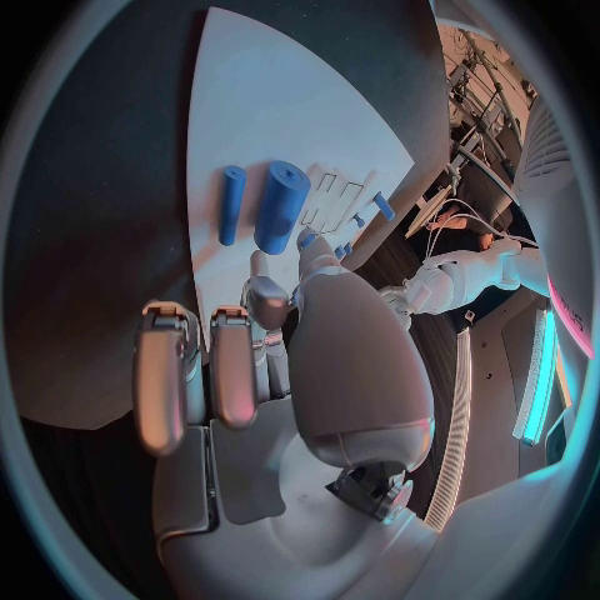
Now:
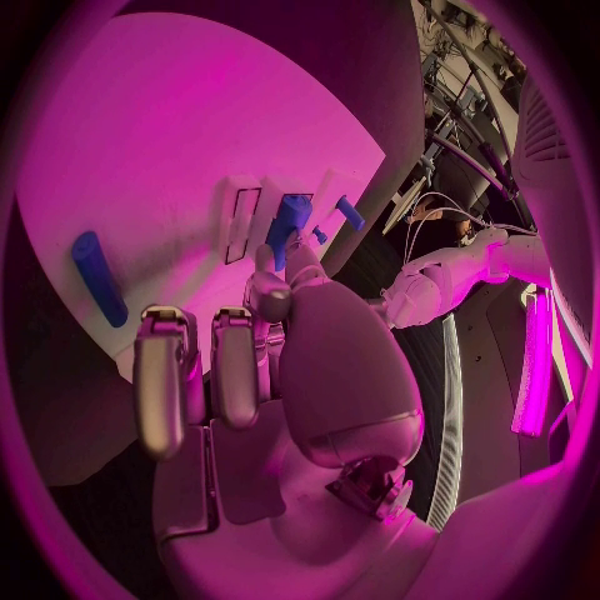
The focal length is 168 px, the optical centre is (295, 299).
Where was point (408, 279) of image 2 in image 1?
[427, 271]
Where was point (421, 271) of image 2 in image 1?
[439, 266]
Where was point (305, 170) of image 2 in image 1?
[358, 168]
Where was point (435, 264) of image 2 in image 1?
[452, 262]
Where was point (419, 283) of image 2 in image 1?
[436, 275]
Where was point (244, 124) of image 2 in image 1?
[333, 132]
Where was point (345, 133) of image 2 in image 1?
[386, 144]
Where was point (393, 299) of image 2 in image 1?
[412, 286]
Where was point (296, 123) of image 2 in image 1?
[359, 135]
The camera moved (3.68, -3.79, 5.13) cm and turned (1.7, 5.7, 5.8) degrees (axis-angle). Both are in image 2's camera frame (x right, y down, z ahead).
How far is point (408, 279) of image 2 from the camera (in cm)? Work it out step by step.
Match in image 1: (427, 271)
Lens distortion: too large to triangulate
Depth by eye ≈ 29.6 cm
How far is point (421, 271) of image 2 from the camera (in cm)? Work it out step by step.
Match in image 1: (439, 266)
Lens distortion: too large to triangulate
Depth by eye ≈ 29.4 cm
